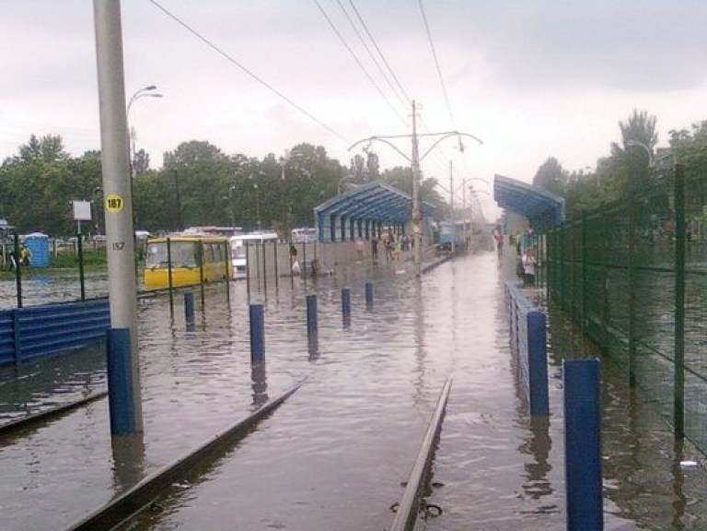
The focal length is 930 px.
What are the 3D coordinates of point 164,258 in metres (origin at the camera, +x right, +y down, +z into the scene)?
(-7.82, -0.29, 38.53)

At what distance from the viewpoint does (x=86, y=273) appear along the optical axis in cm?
5491

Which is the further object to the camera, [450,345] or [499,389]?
[450,345]

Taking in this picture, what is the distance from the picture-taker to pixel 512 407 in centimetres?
1012

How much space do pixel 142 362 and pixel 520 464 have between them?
8.65 m

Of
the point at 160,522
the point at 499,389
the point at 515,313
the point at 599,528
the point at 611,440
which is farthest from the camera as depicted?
the point at 515,313

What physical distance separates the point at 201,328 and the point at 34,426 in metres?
10.5

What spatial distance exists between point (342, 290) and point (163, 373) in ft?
26.6

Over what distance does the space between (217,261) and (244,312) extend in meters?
17.4

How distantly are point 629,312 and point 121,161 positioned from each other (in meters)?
5.92

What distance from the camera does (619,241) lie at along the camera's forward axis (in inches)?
452

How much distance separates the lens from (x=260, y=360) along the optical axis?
46.4 feet

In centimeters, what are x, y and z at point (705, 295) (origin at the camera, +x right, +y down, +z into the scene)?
(284, 24, 752)

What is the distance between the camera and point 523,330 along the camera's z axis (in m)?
11.2

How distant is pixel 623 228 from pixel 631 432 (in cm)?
307

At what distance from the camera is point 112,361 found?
903 cm

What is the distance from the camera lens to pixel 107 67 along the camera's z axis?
8984mm

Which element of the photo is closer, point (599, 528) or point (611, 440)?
point (599, 528)

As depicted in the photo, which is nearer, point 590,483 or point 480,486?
point 590,483

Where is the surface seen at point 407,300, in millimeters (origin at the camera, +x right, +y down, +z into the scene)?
(1597, 1024, 27641)

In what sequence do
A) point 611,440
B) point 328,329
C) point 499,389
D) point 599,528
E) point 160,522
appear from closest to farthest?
point 599,528
point 160,522
point 611,440
point 499,389
point 328,329

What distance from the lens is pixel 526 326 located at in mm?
10164

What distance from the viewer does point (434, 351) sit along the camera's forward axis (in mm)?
15148
